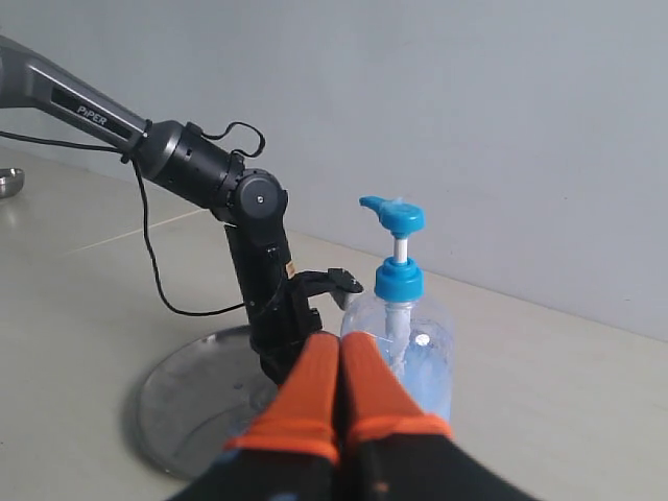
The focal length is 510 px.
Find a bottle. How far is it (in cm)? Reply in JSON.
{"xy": [409, 324], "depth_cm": 38.4}
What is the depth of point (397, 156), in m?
0.817
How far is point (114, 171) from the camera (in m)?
1.376
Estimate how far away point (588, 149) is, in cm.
64.7
